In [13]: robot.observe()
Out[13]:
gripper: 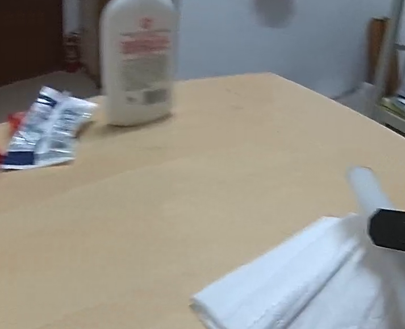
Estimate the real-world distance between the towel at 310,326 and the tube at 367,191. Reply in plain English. Just about 82 millimeters.
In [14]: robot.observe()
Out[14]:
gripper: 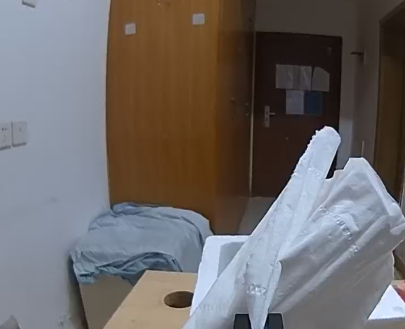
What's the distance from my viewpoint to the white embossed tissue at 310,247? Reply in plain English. It's roughly 122 millimeters from the lens.
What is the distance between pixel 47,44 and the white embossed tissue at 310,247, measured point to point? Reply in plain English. Best guess: 1443 millimeters.
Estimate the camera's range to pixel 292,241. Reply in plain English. Roughly 125 millimeters.
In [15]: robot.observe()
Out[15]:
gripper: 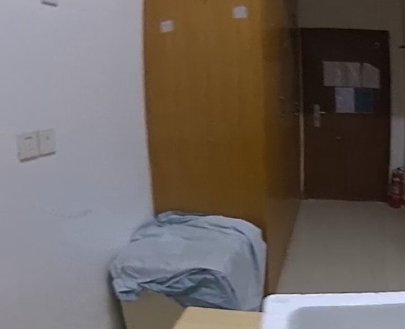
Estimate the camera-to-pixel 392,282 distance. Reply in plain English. I'd estimate 1895 millimeters.
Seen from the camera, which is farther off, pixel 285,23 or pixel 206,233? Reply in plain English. I'd go with pixel 285,23.
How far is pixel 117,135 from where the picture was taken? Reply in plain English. Estimated at 1509 millimeters.
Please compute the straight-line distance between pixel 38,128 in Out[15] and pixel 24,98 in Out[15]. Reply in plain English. ~114 millimeters
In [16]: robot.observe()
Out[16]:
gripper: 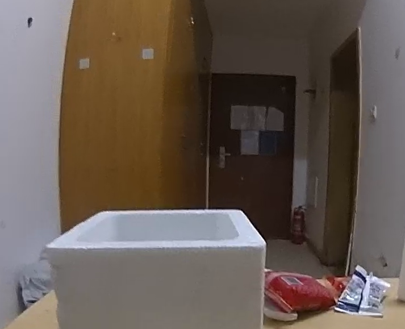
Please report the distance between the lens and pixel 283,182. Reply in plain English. Approximately 4215 millimeters.
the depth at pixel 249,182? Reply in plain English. The camera is 4254 millimeters from pixel 249,182.
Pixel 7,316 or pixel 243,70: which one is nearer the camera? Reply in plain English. Closer: pixel 7,316
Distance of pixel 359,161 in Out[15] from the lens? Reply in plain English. The camera is 3772 millimeters from pixel 359,161 in Out[15].
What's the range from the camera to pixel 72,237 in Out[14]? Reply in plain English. Approximately 1504 millimeters.
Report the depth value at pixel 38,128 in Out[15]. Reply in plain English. Maybe 1059 millimeters.
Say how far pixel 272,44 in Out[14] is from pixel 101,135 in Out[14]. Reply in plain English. I'd say 2931 millimeters.
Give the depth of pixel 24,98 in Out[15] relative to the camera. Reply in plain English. Pixel 24,98 in Out[15] sits about 994 millimeters away.
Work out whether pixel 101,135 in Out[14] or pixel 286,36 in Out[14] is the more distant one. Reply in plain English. Pixel 286,36 in Out[14] sits farther back.
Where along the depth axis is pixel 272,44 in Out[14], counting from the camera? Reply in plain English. It's about 4043 millimeters away.
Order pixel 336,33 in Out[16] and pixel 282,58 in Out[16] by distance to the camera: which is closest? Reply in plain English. Pixel 336,33 in Out[16].
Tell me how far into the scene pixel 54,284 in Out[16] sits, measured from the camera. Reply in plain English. The camera is 250 millimeters from pixel 54,284 in Out[16].
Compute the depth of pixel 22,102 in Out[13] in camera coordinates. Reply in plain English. It's roughly 2849 millimeters from the lens.
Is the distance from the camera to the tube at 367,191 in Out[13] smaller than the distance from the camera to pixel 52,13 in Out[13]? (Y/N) Y
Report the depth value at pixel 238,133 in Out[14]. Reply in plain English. About 2842 millimeters.
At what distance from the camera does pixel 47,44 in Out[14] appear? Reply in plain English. Looks like 1278 millimeters.
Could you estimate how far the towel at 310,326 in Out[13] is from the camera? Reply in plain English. The camera is 159 millimeters from the towel at 310,326 in Out[13].
